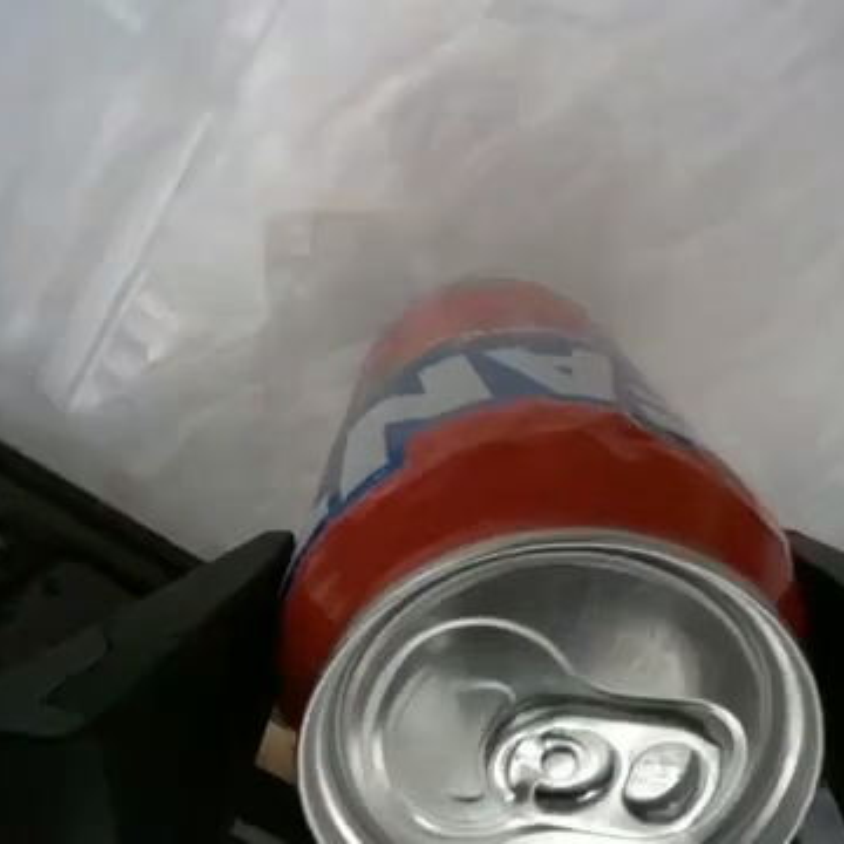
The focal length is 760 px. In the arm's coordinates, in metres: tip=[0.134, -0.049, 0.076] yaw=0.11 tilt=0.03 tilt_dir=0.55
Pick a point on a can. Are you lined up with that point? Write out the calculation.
Can: at (547, 676)
Where the gripper would land: (517, 561)
Offset right in the image ≈ 0.000 m
Offset up in the image ≈ 0.006 m, after correcting for the viewing angle (in raw pixels, the point is below the landing spot)
Image right, in the arm's axes = (cos(yaw), sin(yaw)) = (cos(0.11), sin(0.11)) = (0.994, 0.110)
Image up, in the arm's axes = (-sin(yaw), cos(yaw)) = (-0.110, 0.994)
Move = offset right × image right + offset up × image up = 0.000 × (0.994, 0.110) + 0.006 × (-0.110, 0.994) = (-0.001, 0.006) m
Goal = tip + move = (0.134, -0.049) + (-0.001, 0.006) = (0.133, -0.043) m
Distance to move = √((-0.001)² + 0.006²) = 0.006 m
Lined up (within 0.02 m)? 0.006 < 0.02, so yes
